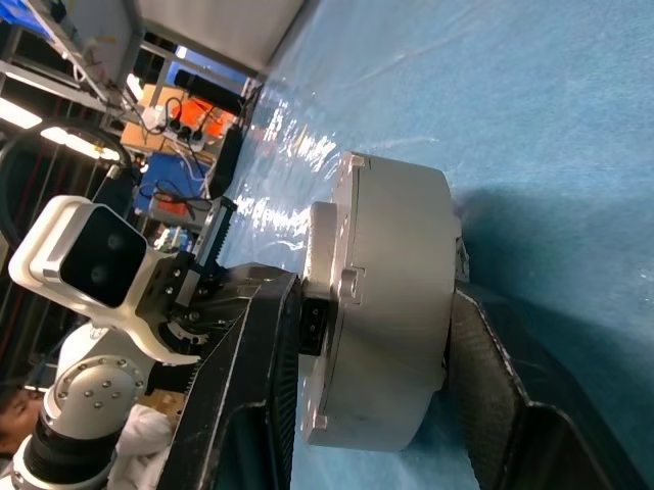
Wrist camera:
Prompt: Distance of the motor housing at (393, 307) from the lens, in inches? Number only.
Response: 3.5

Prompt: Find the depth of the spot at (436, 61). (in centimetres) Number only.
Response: 19.7

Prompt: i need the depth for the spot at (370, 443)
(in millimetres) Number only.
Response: 103

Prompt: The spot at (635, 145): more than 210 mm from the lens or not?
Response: No.

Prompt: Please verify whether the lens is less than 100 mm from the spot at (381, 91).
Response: No.

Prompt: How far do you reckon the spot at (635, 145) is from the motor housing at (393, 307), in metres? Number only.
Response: 0.067

